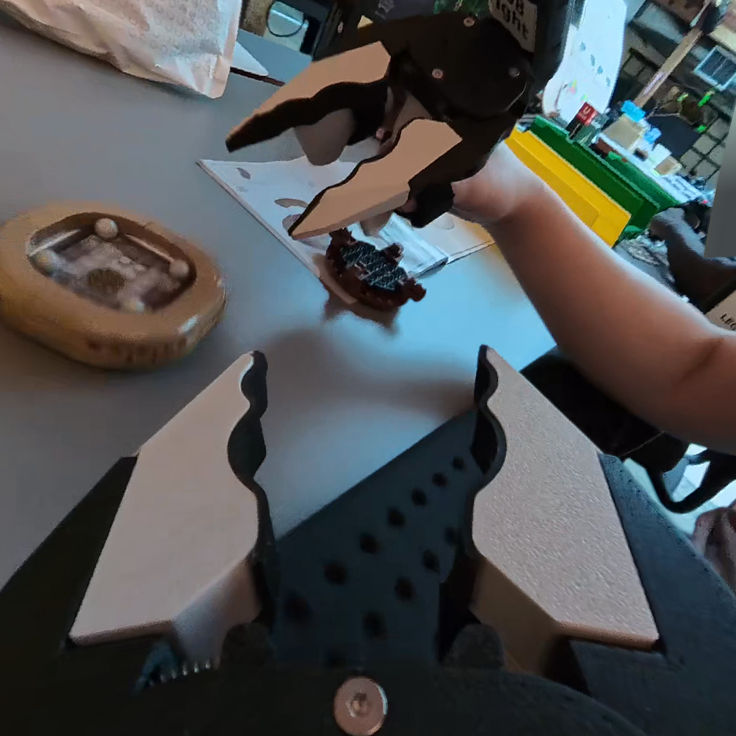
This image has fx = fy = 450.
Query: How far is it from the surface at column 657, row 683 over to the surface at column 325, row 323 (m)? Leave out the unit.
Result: 0.281
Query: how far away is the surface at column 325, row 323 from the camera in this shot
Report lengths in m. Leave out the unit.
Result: 0.318
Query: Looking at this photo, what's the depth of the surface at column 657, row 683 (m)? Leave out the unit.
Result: 0.053
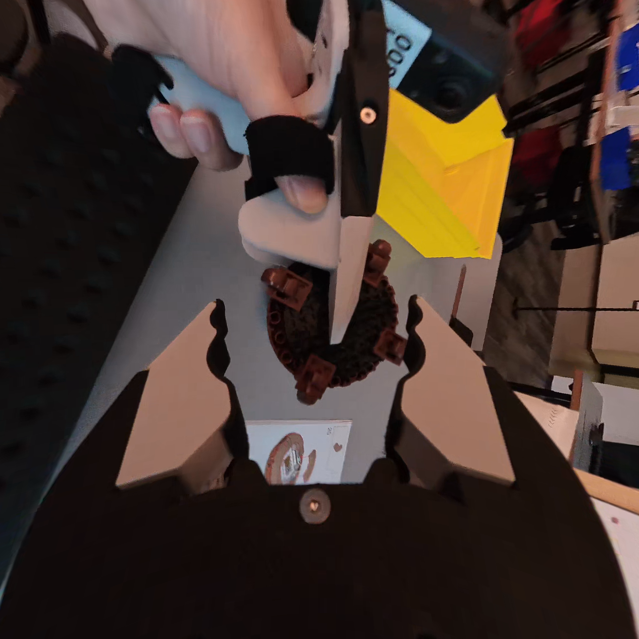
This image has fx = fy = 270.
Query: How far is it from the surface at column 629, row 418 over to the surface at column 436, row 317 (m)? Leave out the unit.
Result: 4.747
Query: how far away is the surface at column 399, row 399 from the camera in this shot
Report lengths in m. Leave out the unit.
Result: 0.077
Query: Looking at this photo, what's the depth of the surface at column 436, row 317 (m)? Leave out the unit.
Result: 0.111
